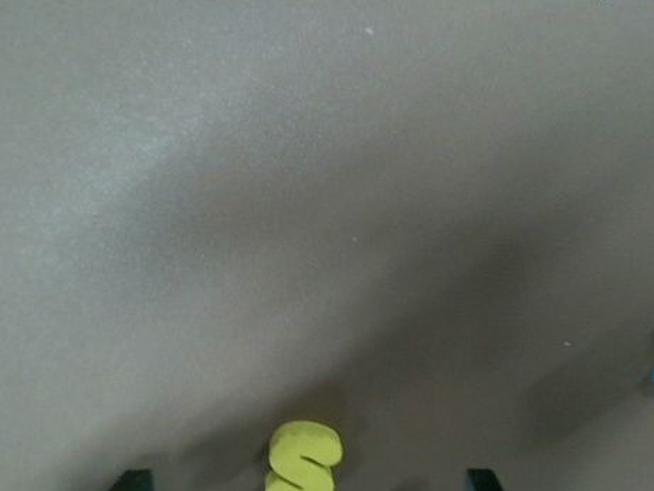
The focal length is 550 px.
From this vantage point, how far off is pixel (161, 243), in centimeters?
14.7 centimeters
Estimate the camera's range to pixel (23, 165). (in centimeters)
14.2 centimeters
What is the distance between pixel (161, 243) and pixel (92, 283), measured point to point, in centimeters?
2.1 centimeters
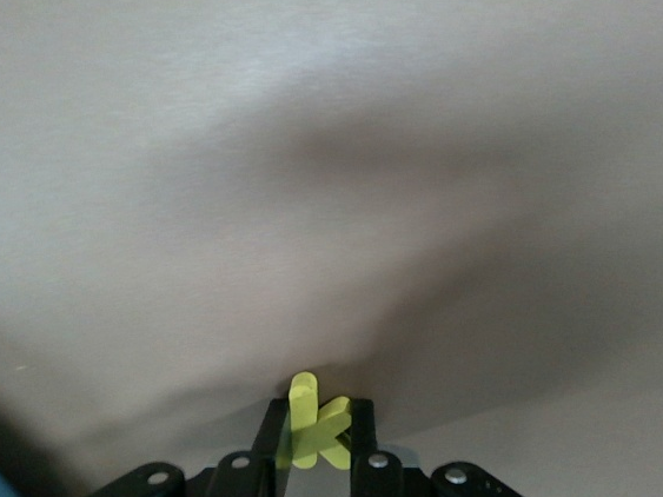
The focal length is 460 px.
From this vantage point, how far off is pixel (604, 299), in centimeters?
13.7 centimeters
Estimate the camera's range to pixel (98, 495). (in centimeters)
10.4 centimeters
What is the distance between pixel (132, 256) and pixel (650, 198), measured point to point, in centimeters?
15.6 centimeters
